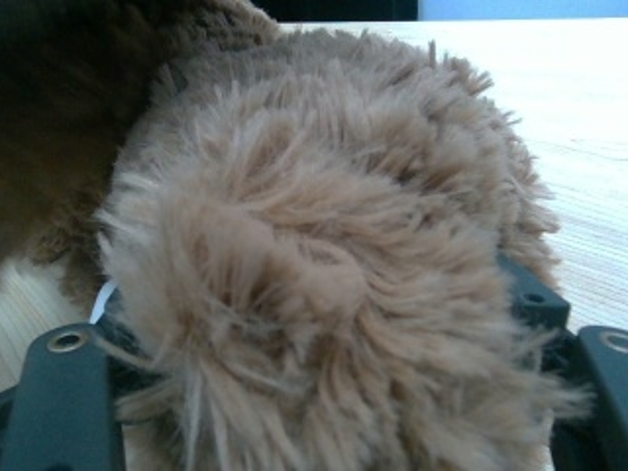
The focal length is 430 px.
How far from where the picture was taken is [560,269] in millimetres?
177

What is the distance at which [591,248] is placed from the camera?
0.18 metres

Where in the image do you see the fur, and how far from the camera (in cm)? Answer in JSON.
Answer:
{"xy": [305, 285], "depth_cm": 6.2}

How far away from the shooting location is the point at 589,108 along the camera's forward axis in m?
0.28

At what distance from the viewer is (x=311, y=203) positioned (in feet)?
0.23

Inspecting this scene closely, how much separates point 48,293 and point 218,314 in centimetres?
20.2

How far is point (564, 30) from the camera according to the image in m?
0.39

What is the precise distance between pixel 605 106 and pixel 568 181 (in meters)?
0.09

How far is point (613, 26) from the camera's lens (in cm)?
37.4

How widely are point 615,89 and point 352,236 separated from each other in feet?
0.99

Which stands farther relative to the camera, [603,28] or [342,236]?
[603,28]

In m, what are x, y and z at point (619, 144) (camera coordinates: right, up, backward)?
(0.161, 0.049, -0.240)

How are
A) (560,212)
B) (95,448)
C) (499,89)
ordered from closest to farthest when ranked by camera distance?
(95,448)
(560,212)
(499,89)

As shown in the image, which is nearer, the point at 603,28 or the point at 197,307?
the point at 197,307

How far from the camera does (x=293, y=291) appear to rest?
0.202 ft

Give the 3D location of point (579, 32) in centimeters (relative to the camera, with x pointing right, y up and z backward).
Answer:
(22.5, 17.3, -38.0)

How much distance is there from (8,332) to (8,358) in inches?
0.73

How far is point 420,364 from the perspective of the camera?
6.1 cm
